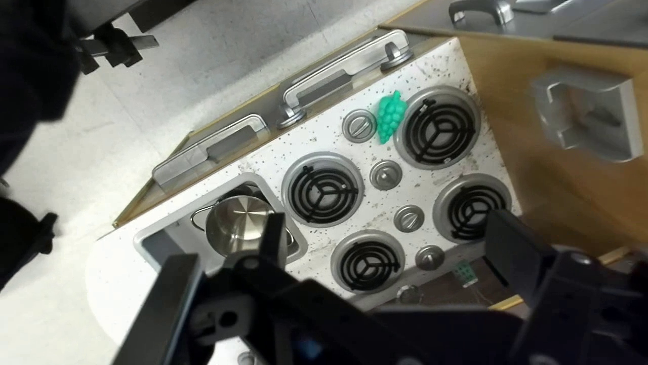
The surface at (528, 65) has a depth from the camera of 37.2 centimeters.
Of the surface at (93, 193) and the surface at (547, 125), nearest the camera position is the surface at (547, 125).
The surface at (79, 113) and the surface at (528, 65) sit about 116.0 centimeters from each other.
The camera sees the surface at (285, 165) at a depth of 58.5 centimeters.
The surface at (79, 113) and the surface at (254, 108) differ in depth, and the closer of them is the surface at (254, 108).
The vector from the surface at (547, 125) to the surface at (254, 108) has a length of 66.8 centimeters.
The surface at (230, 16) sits 101.0 centimeters from the camera.
